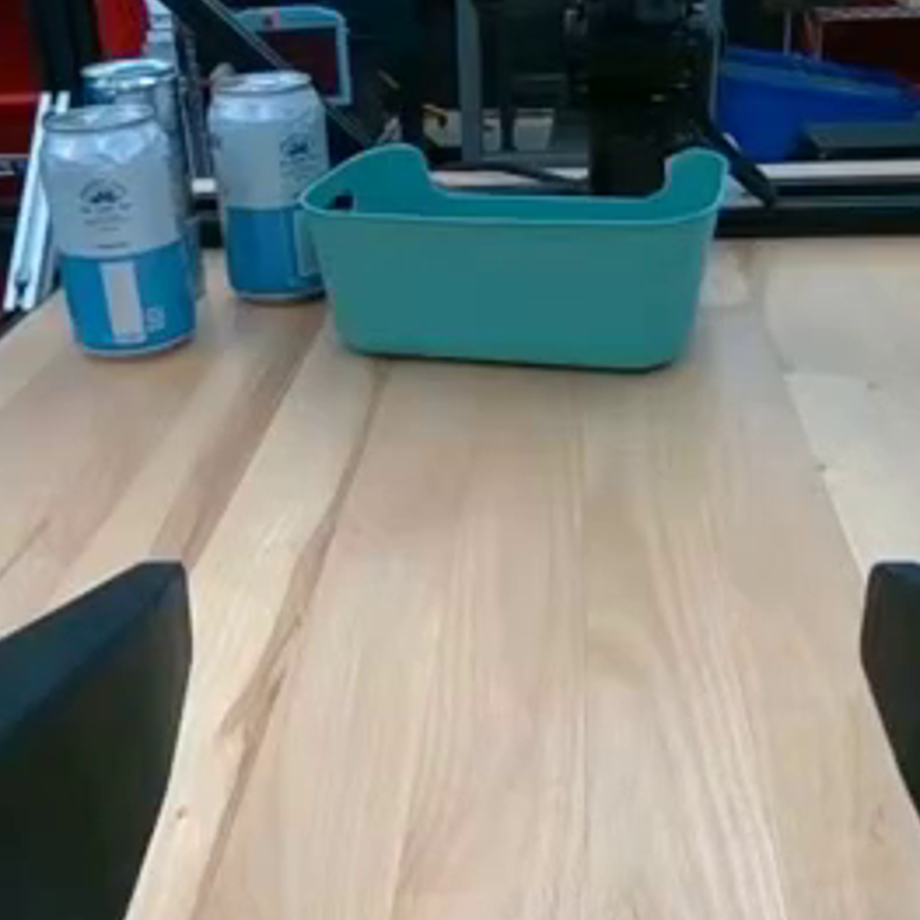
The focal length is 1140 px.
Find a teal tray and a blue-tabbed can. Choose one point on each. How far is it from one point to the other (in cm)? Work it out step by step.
Teal tray: pixel (508, 278), depth ≈ 52.9 cm
Blue-tabbed can: pixel (113, 201), depth ≈ 55.8 cm
Offset in the image plane ≈ 19.7 cm
Depth offset = 55.8 - 52.9 = 2.9 cm
Straight-line distance = √(offset in the image plane² + depth offset²) = √(19.7² + 2.9²) = 19.9 cm
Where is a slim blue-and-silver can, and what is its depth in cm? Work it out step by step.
Position in the image: (267, 117)
Edge pixels: (262, 76), (282, 299)
Span in the image = √((282 - 262)² + (299 - 76)²) = 224 px
Real span ≈ 12.4 cm
Depth = focal length · real span / span in the image = 1140 · 12.4 / 224 = 63.1 cm
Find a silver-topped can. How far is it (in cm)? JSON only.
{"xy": [127, 78], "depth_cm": 62.7}
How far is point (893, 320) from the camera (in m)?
0.591
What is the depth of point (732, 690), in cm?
33.9
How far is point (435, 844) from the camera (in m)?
0.293
